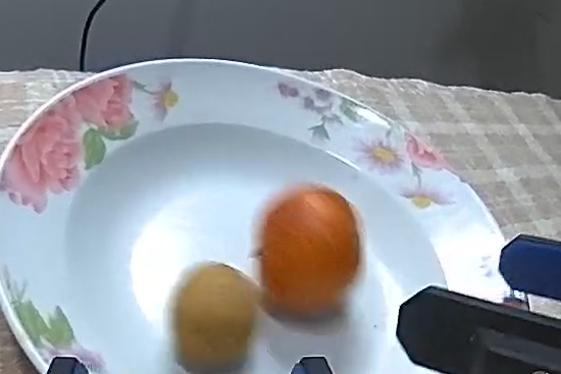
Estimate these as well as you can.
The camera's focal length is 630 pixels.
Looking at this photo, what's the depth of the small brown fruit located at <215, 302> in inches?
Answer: 6.6 inches
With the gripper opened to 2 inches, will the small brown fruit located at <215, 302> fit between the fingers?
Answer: Yes
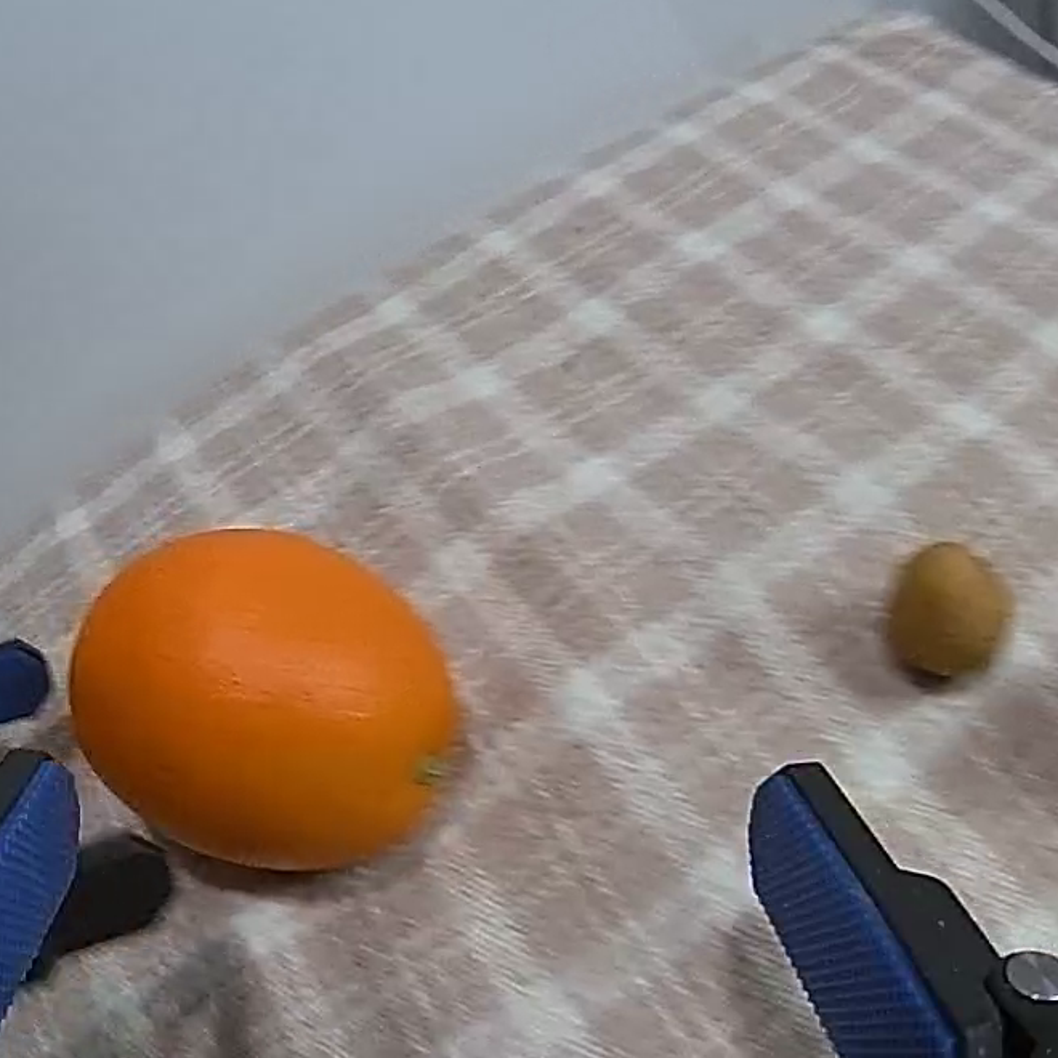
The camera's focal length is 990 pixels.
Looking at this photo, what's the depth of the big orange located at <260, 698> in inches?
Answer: 6.5 inches
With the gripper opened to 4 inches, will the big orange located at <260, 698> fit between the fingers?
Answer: Yes
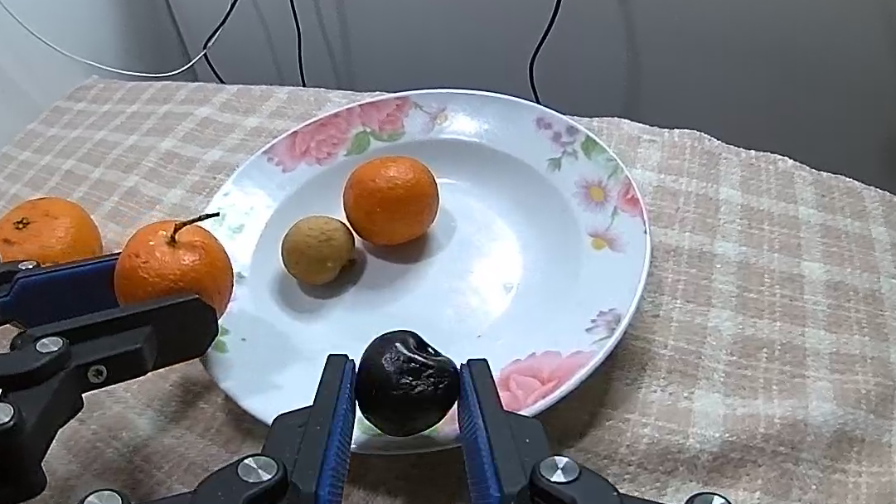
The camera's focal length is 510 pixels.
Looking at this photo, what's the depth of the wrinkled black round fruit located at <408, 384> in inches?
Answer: 4.6 inches
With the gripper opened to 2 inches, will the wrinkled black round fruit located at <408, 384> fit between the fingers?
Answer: Yes
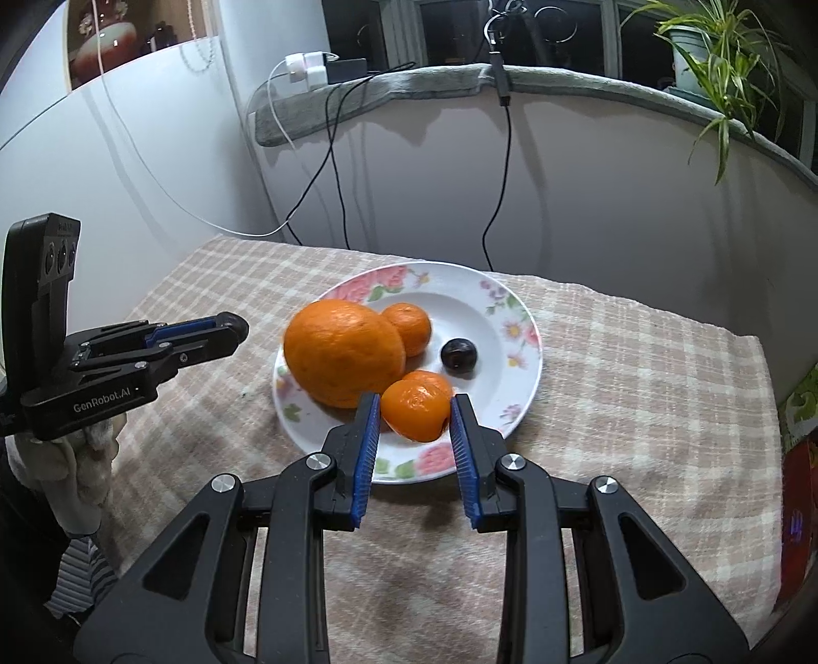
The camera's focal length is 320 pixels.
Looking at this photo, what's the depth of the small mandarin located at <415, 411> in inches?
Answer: 4.5 inches
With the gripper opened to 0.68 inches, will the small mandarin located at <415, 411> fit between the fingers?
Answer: No
